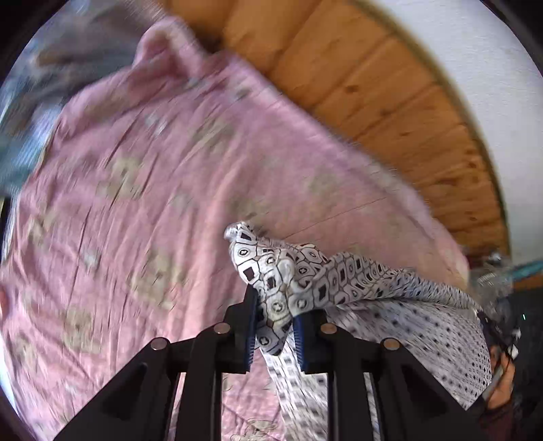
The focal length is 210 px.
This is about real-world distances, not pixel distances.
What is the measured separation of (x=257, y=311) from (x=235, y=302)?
131 mm

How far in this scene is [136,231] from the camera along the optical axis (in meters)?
0.19

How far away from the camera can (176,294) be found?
0.20m

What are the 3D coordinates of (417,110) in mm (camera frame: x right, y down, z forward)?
(226, -193, 225)

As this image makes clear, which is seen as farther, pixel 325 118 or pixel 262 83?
pixel 325 118

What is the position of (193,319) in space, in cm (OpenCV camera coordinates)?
(-8.3, 8.9, 19.4)

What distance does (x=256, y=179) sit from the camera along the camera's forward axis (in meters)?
0.26

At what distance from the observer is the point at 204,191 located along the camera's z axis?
0.754 ft

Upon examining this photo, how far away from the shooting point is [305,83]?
253mm

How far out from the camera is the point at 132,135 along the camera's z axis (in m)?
0.20

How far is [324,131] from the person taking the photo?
0.31 metres

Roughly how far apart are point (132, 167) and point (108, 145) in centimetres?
5.1

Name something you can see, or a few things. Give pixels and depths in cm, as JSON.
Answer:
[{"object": "quilt", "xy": [135, 170], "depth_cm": 19.9}, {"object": "cloth", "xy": [288, 282], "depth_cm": 9.9}]

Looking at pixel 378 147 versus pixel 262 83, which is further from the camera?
pixel 378 147

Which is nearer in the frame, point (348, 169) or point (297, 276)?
point (297, 276)

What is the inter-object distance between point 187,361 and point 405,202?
0.46 m

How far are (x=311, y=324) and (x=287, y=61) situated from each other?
1.028 feet

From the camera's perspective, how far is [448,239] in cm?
47.5
